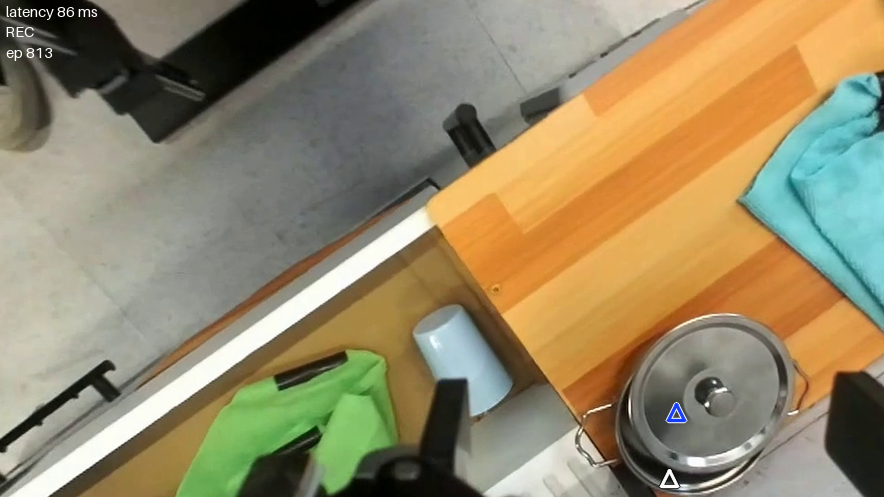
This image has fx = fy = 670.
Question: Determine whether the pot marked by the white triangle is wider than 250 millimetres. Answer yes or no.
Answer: No.

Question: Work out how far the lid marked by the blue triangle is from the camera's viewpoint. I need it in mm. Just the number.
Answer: 380

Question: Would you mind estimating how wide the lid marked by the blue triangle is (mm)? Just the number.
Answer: 96

